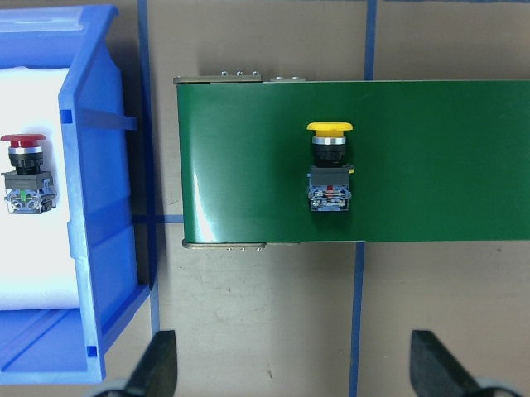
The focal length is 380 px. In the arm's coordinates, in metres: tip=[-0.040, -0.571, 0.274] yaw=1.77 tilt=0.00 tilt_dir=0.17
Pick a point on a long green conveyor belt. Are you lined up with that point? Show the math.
Long green conveyor belt: at (439, 149)
Spot straight below the gripper: (281, 234)
Gap right in the image ≈ 0.148 m
Gap up in the image ≈ 0.078 m
Image right, in the arm's axes = (cos(yaw), sin(yaw)) = (cos(1.77), sin(1.77)) = (-0.198, 0.980)
Image up, in the arm's axes = (-sin(yaw), cos(yaw)) = (-0.980, -0.198)
Move = gap right × image right + gap up × image up = 0.148 × (-0.198, 0.980) + 0.078 × (-0.980, -0.198) = (-0.106, 0.130) m
Goal = tip + move = (-0.040, -0.571) + (-0.106, 0.130) = (-0.146, -0.441) m
Length of the move = √((-0.106)² + 0.130²) = 0.168 m
Lined up (within 0.02 m)? 0.168 ≥ 0.02, so no
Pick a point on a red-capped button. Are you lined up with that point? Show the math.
Red-capped button: at (19, 140)
Spot straight below the gripper: (281, 234)
Gap right in the image ≈ -0.248 m
Gap up in the image ≈ 0.095 m
Image right, in the arm's axes = (cos(yaw), sin(yaw)) = (cos(1.77), sin(1.77)) = (-0.198, 0.980)
Image up, in the arm's axes = (-sin(yaw), cos(yaw)) = (-0.980, -0.198)
Move = gap right × image right + gap up × image up = -0.248 × (-0.198, 0.980) + 0.095 × (-0.980, -0.198) = (-0.044, -0.262) m
Goal = tip + move = (-0.040, -0.571) + (-0.044, -0.262) = (-0.084, -0.833) m
Length of the move = √((-0.044)² + (-0.262)²) = 0.266 m
Lined up (within 0.02 m)? 0.266 ≥ 0.02, so no
